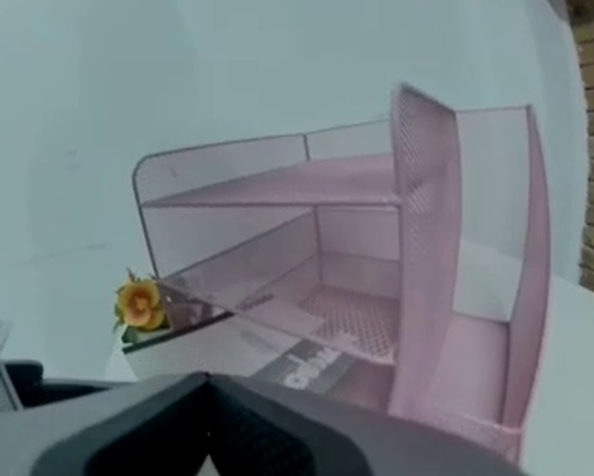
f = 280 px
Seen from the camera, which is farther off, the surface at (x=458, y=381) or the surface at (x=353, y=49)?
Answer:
the surface at (x=353, y=49)
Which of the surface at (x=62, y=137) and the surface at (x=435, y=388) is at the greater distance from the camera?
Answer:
the surface at (x=62, y=137)
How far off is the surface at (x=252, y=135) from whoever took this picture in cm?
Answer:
around 52.5cm
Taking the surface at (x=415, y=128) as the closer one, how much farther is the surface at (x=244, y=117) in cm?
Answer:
around 38.9cm
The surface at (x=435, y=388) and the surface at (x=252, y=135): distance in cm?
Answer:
around 49.0cm
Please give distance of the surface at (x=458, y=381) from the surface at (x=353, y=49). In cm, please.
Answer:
around 60.0cm
